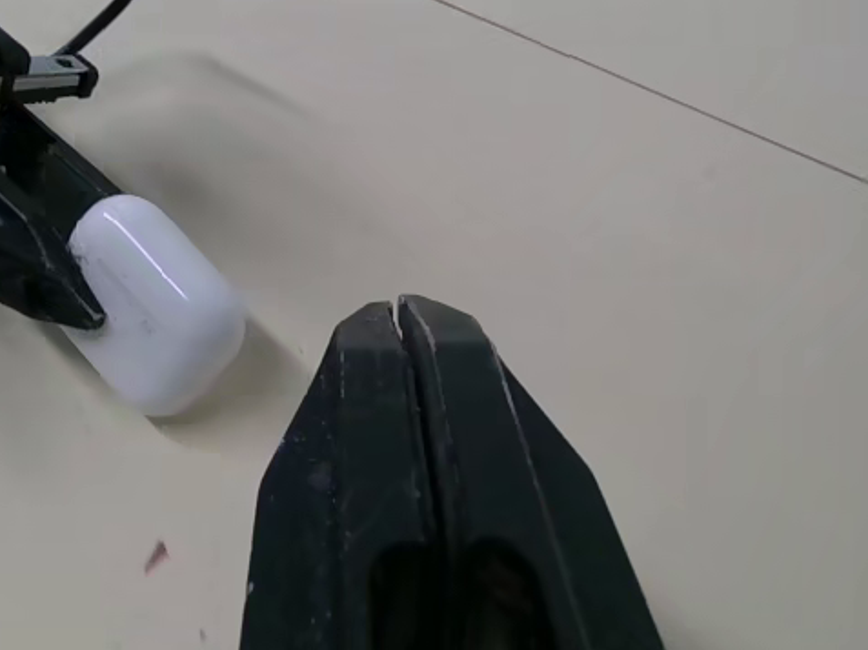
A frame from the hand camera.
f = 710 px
Please tell me the depth of the case as seen from the camera. -> about 17.2 centimeters
Do you know how wide the case is? -> about 5.2 centimeters
